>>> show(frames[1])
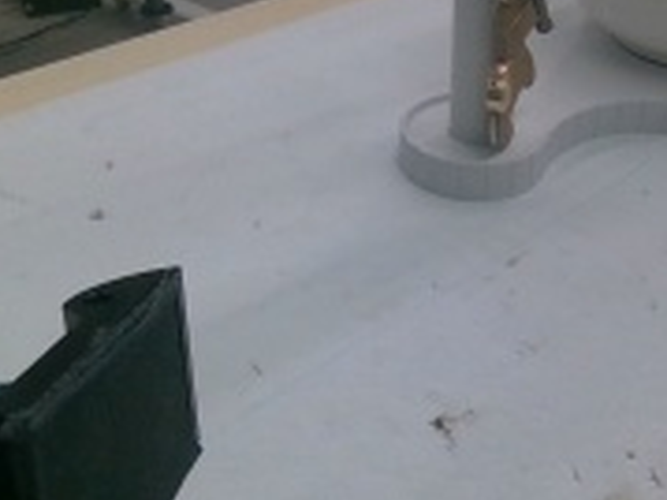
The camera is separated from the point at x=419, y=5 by 449 mm.
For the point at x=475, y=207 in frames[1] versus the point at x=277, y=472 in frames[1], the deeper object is the point at x=475, y=207 in frames[1].
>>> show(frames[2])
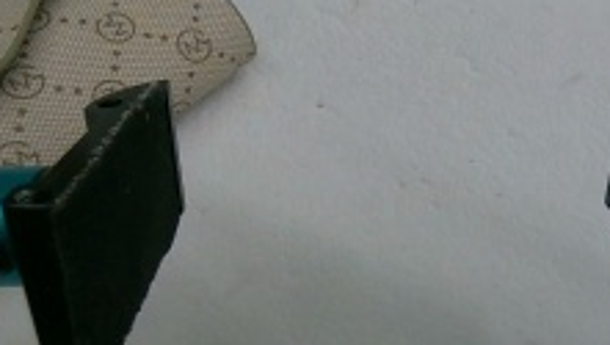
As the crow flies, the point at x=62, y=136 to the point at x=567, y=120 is 129 mm.
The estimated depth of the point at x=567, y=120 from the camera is 163 mm.
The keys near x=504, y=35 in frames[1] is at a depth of 280 mm.
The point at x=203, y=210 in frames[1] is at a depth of 303 mm.
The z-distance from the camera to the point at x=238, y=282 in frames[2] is 134 mm.
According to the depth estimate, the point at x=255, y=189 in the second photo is 147 mm from the camera.
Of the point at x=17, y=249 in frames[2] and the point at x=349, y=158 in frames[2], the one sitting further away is the point at x=349, y=158 in frames[2].
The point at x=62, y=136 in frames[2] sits 130 mm from the camera.
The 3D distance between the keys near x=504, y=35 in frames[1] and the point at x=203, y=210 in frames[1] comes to 124 mm.
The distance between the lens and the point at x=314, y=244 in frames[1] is 284 mm.
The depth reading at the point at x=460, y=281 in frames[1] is 265 mm.
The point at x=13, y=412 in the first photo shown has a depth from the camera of 72 mm.
